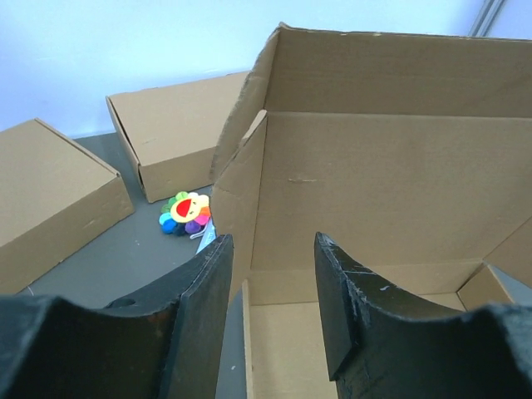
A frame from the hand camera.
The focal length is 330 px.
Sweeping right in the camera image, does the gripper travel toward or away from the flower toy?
Away from
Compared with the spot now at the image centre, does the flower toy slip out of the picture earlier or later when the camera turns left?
Later
